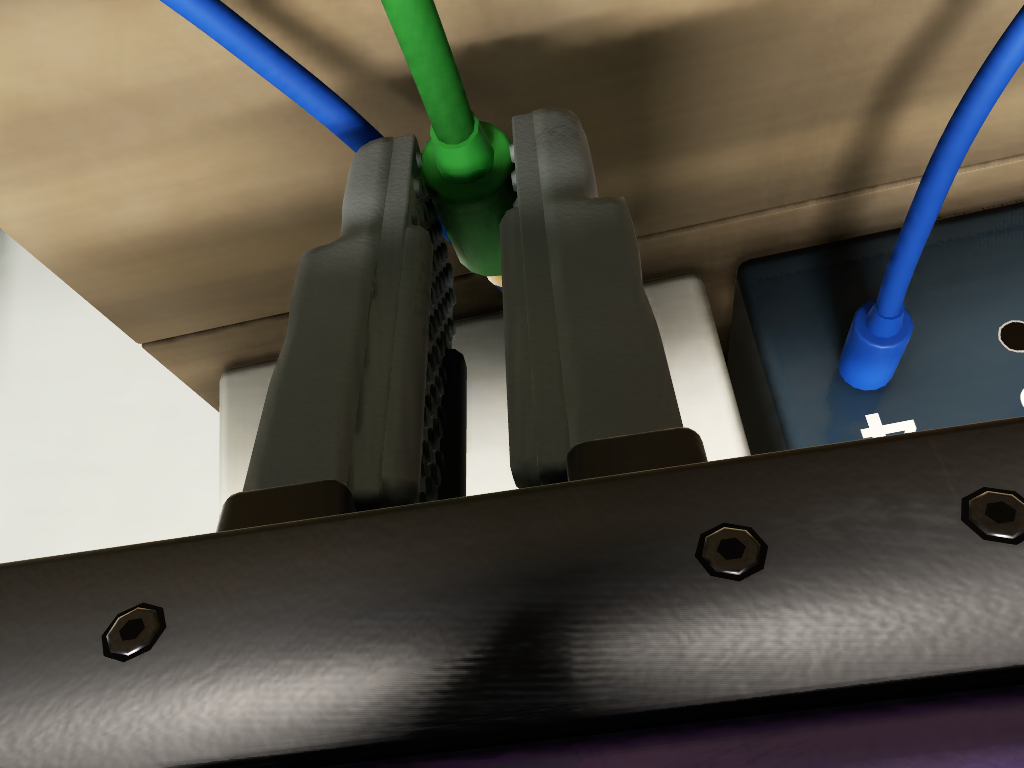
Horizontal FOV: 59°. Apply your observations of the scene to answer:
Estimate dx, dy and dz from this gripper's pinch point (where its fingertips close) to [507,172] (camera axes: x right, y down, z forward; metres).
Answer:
(0.005, -0.001, -0.014)

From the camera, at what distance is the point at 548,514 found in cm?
6.7

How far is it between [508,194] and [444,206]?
1.0 centimetres

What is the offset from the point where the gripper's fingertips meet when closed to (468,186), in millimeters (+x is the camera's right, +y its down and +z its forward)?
(-1, 1, -14)

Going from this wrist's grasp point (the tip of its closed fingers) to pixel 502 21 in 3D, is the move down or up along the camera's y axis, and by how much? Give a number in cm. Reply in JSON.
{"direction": "up", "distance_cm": 4.4}

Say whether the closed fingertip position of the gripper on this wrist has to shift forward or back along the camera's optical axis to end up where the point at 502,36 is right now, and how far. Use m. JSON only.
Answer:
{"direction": "forward", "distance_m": 0.040}

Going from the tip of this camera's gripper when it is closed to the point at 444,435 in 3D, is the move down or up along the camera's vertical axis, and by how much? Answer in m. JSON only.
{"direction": "down", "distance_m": 0.038}

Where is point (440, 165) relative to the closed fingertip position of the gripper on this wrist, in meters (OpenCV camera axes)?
(-0.005, -0.002, -0.015)

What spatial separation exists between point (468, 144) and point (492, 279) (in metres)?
0.044

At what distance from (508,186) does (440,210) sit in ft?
0.039

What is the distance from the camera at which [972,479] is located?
6.3cm

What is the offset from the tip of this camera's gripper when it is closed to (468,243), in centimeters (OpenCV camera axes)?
(-0.2, 0.7, -0.1)

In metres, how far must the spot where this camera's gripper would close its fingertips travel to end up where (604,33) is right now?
0.067

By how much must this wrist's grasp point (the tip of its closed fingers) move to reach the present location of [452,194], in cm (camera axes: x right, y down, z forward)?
(-0.4, 0.2, -1.4)

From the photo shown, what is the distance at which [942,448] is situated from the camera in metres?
0.065

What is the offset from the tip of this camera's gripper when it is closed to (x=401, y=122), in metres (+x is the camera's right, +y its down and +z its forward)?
(-0.020, -0.030, 0.059)

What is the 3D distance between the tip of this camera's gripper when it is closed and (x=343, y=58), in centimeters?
6.2

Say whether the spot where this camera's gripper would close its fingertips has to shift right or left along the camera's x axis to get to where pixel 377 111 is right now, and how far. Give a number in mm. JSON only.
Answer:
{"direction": "left", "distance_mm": 25}

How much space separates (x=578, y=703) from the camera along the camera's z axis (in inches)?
2.20

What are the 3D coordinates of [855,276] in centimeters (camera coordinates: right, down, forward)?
(10.3, -3.2, 27.1)
